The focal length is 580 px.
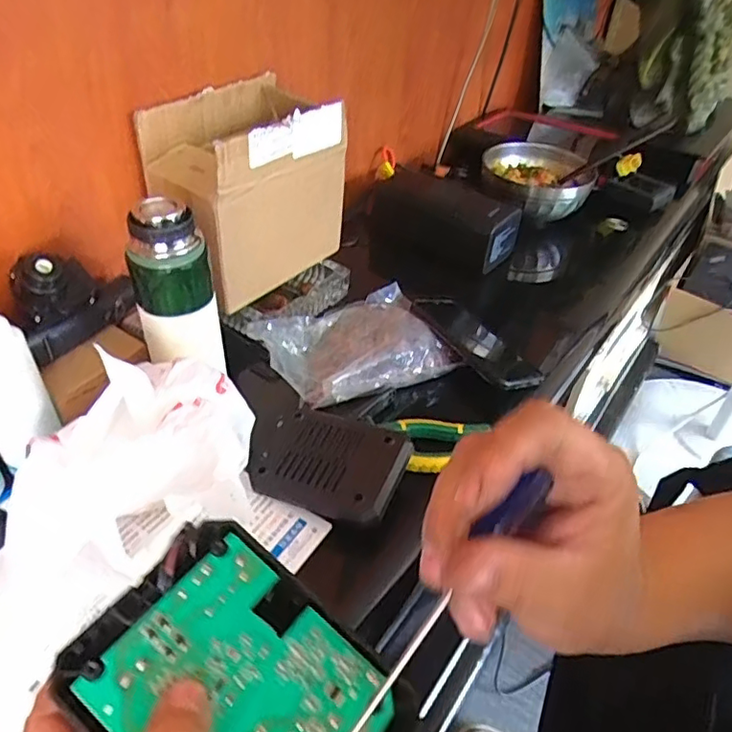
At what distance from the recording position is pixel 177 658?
232 millimetres

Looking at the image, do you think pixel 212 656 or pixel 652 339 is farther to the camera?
pixel 652 339

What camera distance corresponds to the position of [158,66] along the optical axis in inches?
22.38

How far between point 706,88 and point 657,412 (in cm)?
58.6

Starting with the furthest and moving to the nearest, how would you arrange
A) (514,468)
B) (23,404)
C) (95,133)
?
(95,133) > (23,404) > (514,468)

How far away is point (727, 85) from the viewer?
1.122 meters

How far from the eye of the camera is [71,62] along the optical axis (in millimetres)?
498

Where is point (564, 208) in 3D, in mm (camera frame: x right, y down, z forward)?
(285, -226, 833)

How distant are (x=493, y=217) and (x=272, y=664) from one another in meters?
0.642

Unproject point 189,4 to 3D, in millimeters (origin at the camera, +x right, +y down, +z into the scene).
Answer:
(-173, -353, 568)

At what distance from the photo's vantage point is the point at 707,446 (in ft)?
3.379

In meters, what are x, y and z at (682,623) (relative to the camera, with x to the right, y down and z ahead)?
(0.152, 0.124, 0.280)

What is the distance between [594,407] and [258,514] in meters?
0.791

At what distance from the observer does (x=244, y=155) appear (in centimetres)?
53.7

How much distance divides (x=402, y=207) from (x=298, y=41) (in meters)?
0.240

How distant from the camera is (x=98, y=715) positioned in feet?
0.705

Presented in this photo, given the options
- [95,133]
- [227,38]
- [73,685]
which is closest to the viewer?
[73,685]

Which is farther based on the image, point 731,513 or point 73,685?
point 731,513

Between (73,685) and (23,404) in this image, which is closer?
(73,685)

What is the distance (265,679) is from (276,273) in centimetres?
51.6

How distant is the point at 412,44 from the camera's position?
888mm

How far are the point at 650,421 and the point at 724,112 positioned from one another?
23.16 inches

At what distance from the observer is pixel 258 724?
0.227 meters
